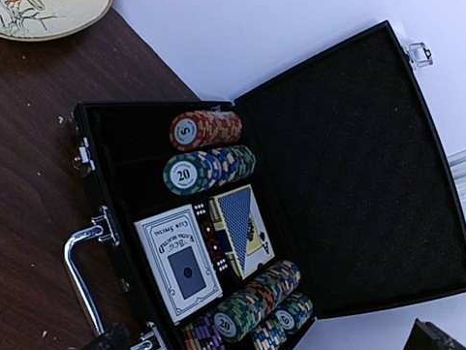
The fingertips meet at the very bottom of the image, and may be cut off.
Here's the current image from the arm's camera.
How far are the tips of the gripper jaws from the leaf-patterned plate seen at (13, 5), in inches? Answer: 13.0 in.
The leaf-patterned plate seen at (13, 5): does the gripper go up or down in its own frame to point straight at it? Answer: Up.
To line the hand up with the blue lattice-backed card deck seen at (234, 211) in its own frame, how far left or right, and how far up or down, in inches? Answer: 1.4 in to the left and 3.5 in down.
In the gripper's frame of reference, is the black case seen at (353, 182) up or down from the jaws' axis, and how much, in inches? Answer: 2.5 in down.
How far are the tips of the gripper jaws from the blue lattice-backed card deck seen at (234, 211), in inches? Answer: 10.0 in.
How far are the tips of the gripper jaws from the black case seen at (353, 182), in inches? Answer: 11.0 in.
